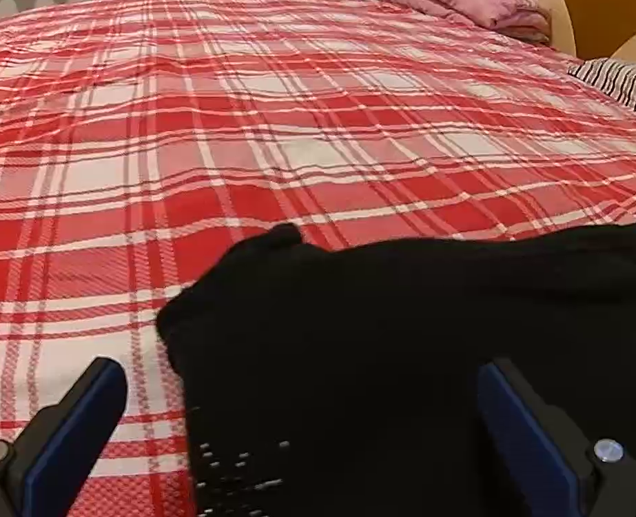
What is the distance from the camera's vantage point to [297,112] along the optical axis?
1.234ft

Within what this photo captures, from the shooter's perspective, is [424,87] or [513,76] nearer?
[424,87]

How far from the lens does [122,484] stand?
0.412 feet

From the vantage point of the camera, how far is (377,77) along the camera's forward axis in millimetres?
498

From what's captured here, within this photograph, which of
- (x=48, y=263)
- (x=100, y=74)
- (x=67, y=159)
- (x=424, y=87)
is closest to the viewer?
(x=48, y=263)

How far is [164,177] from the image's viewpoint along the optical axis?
266 millimetres

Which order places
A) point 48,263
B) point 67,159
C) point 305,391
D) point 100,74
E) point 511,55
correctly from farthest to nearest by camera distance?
1. point 511,55
2. point 100,74
3. point 67,159
4. point 48,263
5. point 305,391

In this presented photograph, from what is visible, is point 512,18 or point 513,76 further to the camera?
point 512,18

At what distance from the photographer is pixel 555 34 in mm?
1219

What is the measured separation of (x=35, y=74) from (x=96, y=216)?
14.48 inches

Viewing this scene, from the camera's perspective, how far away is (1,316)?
16.4 centimetres

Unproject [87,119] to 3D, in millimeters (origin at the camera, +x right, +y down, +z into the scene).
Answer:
(-207, -124, 325)

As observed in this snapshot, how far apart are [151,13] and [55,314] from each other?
86.5 cm

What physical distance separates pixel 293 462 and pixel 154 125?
296mm

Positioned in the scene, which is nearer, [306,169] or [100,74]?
[306,169]

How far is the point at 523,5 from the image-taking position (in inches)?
42.16

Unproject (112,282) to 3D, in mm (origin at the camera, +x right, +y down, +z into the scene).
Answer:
(-102, 13, 193)

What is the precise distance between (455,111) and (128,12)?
80.8cm

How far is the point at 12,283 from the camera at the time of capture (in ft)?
0.587

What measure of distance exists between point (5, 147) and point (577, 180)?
523 mm

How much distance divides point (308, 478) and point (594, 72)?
111.5 centimetres

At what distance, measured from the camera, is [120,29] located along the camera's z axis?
63.5cm

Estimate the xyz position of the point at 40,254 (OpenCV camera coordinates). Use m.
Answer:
(-0.154, -0.001, 0.198)
